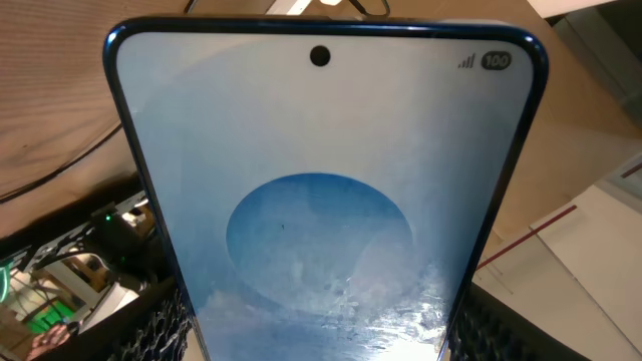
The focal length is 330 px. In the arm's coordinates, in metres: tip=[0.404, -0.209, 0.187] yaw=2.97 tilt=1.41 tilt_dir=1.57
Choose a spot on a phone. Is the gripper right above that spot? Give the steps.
Phone: pixel (326, 133)
Going straight down, the gripper lands at: (320, 296)
Offset right in the image ≈ 0.037 m
Offset up in the image ≈ 0.016 m
Image right, in the arm's axes = (cos(yaw), sin(yaw)) = (cos(2.97), sin(2.97)) = (-0.985, 0.171)
Image up, in the arm's axes = (-sin(yaw), cos(yaw)) = (-0.171, -0.985)
Move = offset right × image right + offset up × image up = 0.037 × (-0.985, 0.171) + 0.016 × (-0.171, -0.985) = (-0.039, -0.009) m
Goal = tip + move = (0.404, -0.209) + (-0.039, -0.009) = (0.365, -0.218) m
Length of the move = √((-0.039)² + (-0.009)²) = 0.040 m
Lined up (within 0.02 m)? 0.040 ≥ 0.02, so no
